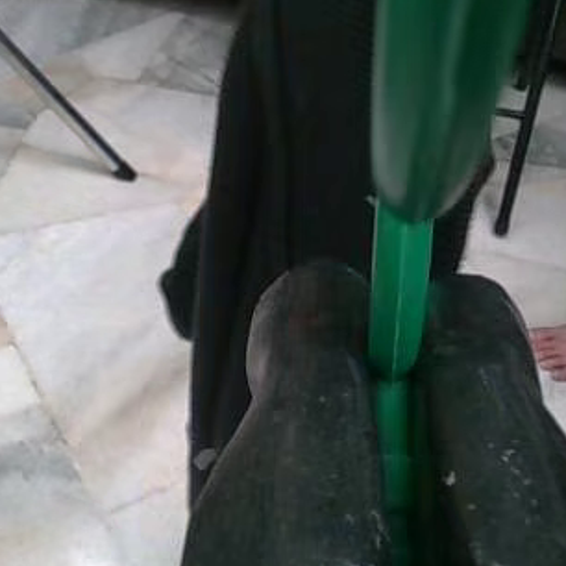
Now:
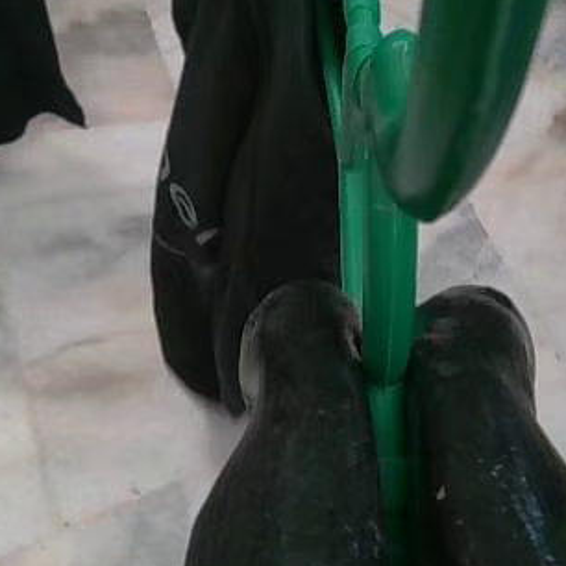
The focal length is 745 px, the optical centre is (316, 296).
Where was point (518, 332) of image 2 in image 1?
on the gripper
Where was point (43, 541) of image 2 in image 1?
out of view
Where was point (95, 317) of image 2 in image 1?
out of view
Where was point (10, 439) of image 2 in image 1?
out of view
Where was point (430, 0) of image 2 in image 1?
on the gripper
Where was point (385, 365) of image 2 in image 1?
on the gripper
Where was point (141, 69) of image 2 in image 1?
out of view
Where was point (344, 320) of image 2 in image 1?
on the gripper
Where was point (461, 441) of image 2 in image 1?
on the gripper
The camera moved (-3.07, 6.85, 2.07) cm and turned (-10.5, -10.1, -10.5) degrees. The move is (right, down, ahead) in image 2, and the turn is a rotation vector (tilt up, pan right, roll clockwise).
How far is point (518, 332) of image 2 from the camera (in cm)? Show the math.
Same point in image 1: it moves with the camera, so can't triangulate
Estimated depth ≈ 8.4 cm
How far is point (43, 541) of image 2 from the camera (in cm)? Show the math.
Same point in image 1: out of view, so can't triangulate
Estimated depth ≈ 77.8 cm
